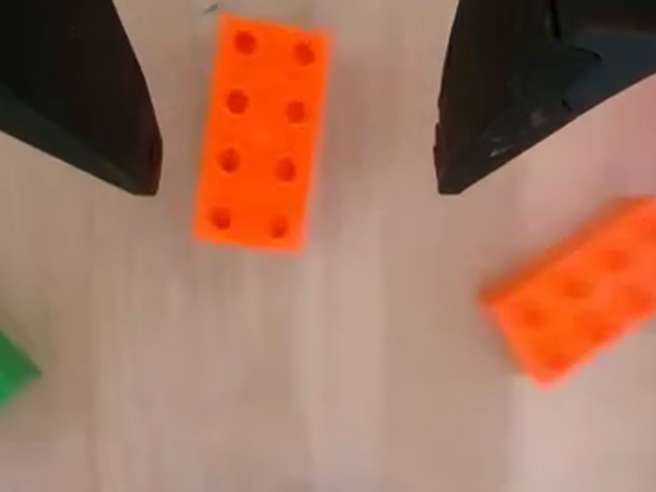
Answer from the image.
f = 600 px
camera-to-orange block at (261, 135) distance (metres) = 0.17
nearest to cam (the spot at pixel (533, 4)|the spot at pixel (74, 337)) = spot at pixel (533, 4)
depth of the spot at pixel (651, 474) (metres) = 0.21
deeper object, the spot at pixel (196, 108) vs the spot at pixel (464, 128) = spot at pixel (196, 108)
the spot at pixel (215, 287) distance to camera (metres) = 0.19
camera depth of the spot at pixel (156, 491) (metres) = 0.20
